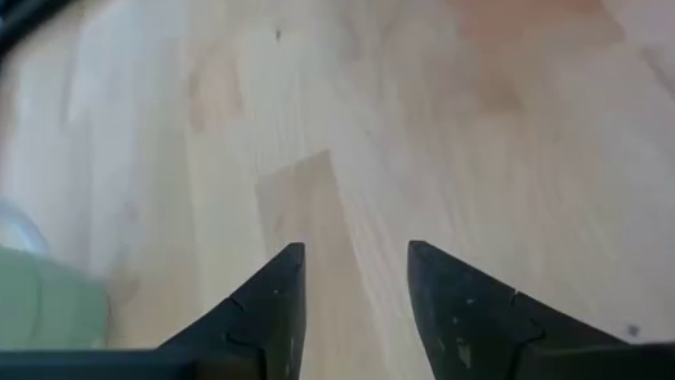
Question: i need the depth for the spot at pixel (499, 363)
Answer: 6.6 cm

Question: How far away does the spot at pixel (646, 293) sit from the point where this was shot?
Answer: 14.9 cm

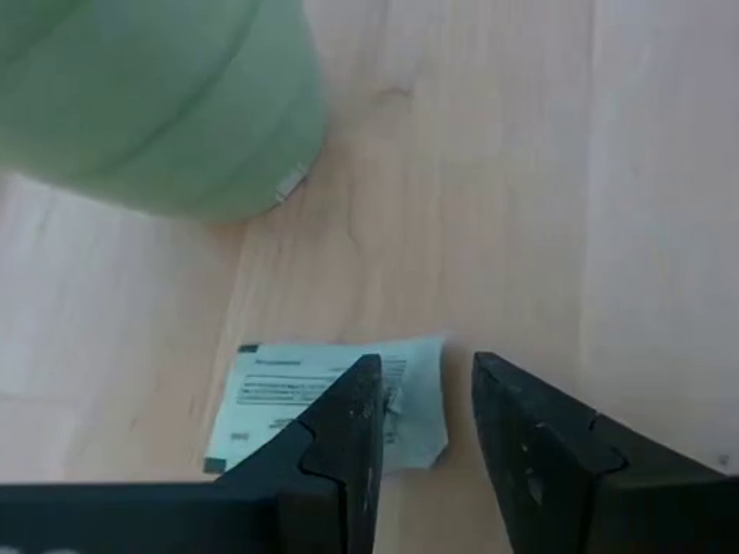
Question: i need the depth for the spot at pixel (128, 470)
Answer: 13.0 cm

Question: How far away does the spot at pixel (407, 416) sit from the point where this was shot?
Answer: 10.4 cm

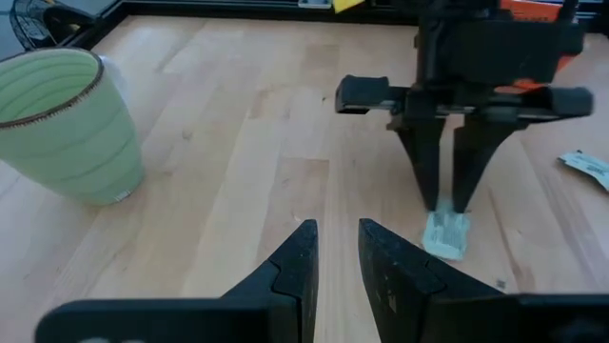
Question: i need the depth for the spot at pixel (420, 96)
Answer: 21.2 cm

Question: How far away does the spot at pixel (98, 133) sit from the point where this was shot?
Answer: 20.6 cm

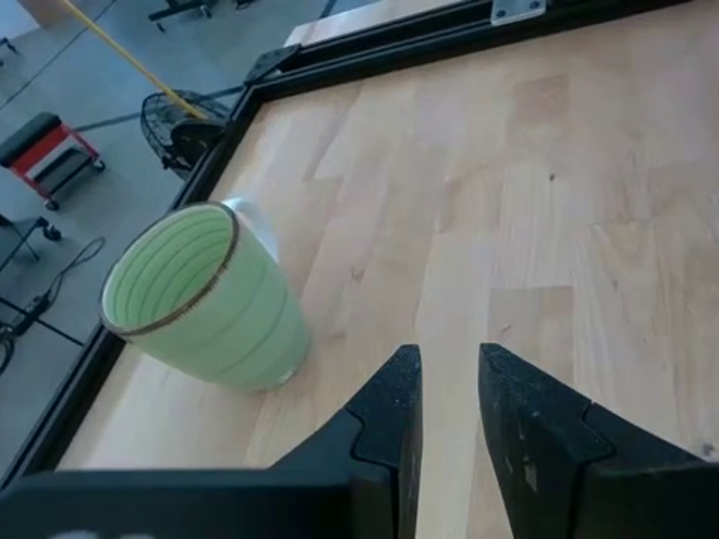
Question: i need the depth for the spot at pixel (406, 184)
Answer: 38.9 cm

Question: How far away does the spot at pixel (435, 141) sit from the point where this was shot?
Answer: 40.8 cm

